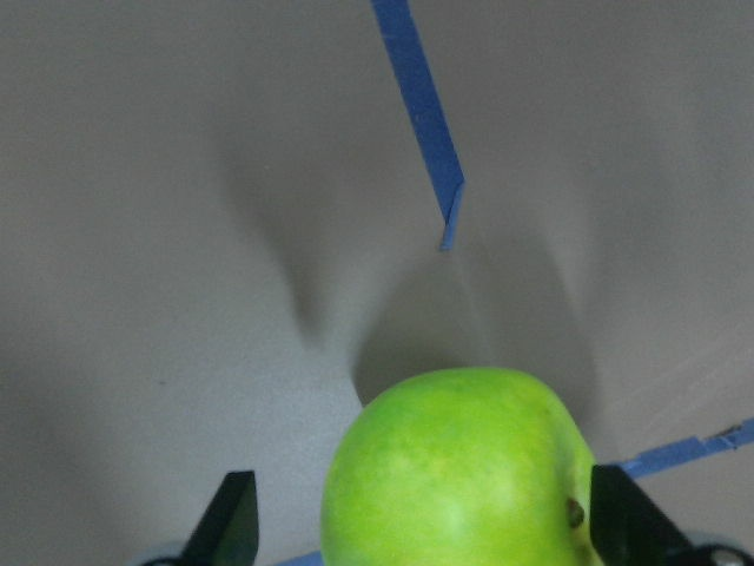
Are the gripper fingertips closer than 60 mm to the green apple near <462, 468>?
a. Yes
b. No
a

